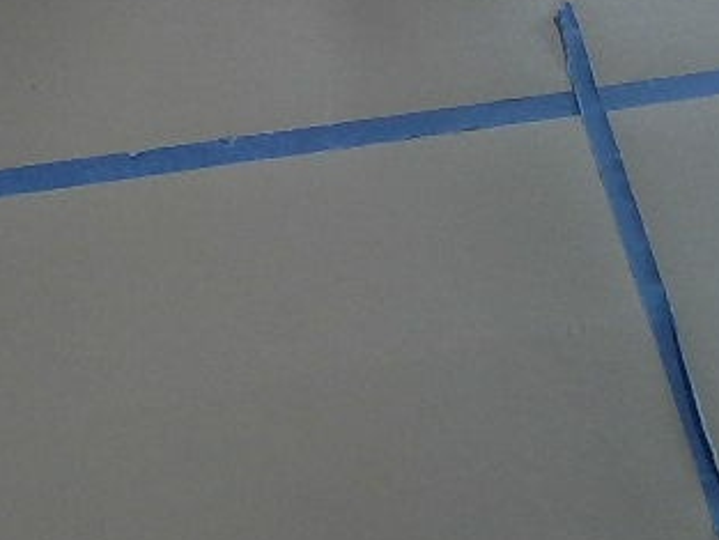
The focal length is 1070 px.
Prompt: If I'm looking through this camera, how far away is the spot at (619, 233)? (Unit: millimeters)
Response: About 388 millimeters

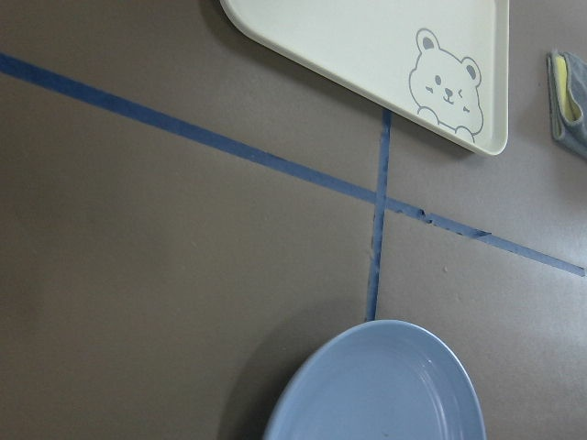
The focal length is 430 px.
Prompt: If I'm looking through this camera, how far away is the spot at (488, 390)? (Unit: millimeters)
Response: About 348 millimeters

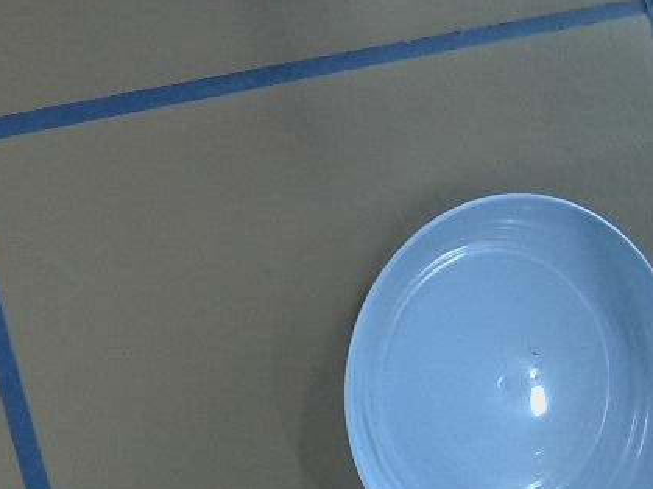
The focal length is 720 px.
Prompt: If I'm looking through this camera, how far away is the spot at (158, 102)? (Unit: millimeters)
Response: About 355 millimeters

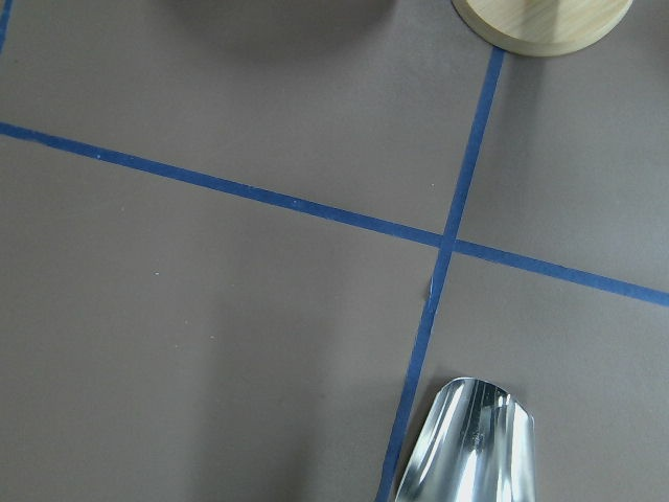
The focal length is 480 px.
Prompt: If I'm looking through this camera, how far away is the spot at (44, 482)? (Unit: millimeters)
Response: About 380 millimeters

